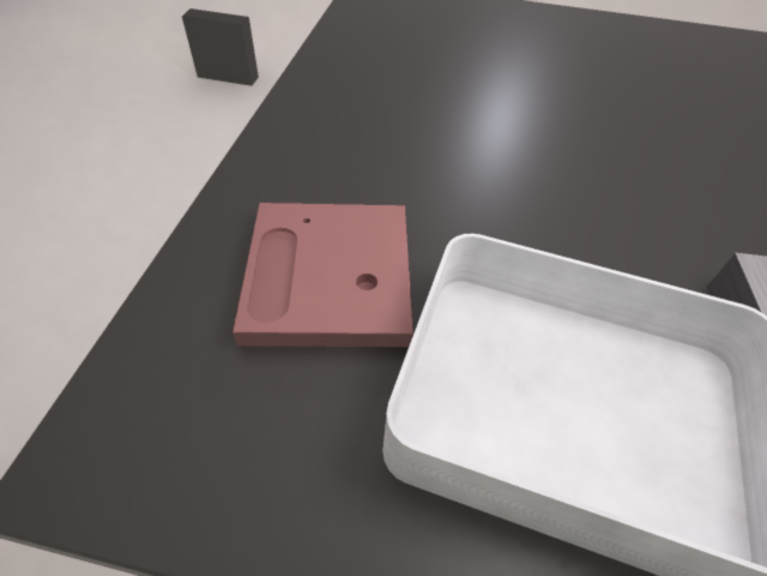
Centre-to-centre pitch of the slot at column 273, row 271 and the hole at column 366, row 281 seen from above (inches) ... 2.9
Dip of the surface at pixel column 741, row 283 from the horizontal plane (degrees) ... 89
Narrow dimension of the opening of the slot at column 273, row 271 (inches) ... 1.2
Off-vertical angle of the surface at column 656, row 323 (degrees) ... 0
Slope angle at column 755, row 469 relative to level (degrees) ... 90
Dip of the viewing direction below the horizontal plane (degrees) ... 51
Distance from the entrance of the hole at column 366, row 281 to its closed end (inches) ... 0.4
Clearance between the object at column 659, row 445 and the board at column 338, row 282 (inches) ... 0.2
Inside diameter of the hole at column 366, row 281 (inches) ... 0.7
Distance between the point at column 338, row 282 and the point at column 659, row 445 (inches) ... 9.9
